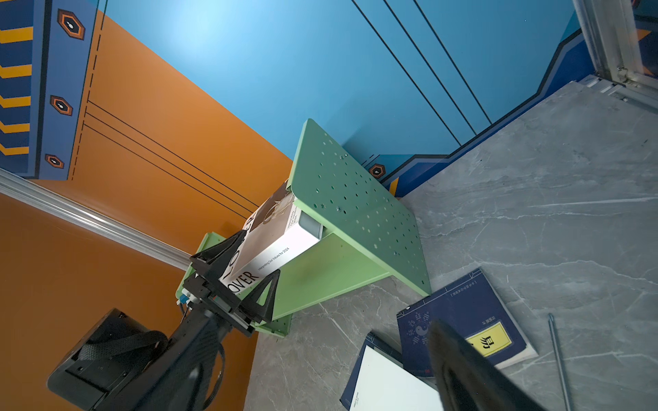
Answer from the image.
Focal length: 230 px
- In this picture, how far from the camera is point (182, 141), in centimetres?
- 59.7 centimetres.
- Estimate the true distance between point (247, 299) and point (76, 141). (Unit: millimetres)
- 641 millimetres.
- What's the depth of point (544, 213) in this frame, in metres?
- 0.384 metres.
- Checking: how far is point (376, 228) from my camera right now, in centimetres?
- 41.8 centimetres.
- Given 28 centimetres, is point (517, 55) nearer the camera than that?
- No.
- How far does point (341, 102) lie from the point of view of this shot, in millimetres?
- 519 millimetres.
